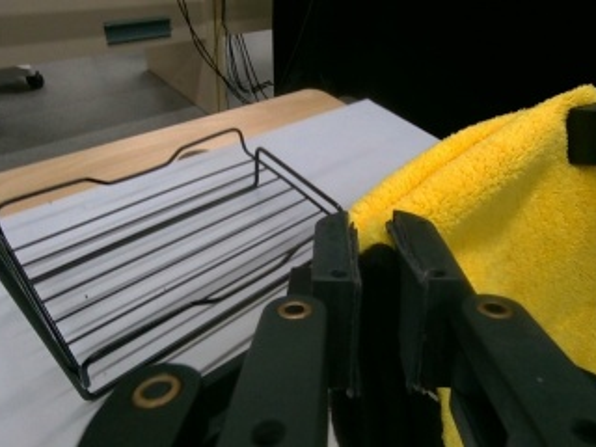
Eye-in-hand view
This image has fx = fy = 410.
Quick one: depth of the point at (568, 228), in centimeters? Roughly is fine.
About 16 centimeters from the camera.
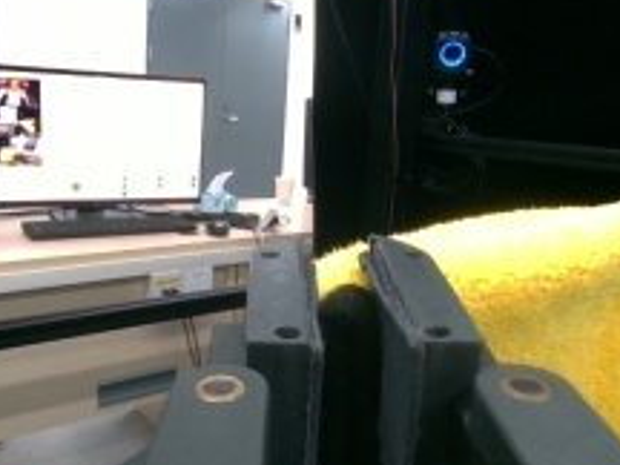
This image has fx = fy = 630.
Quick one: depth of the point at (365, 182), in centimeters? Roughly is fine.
About 146 centimeters from the camera.
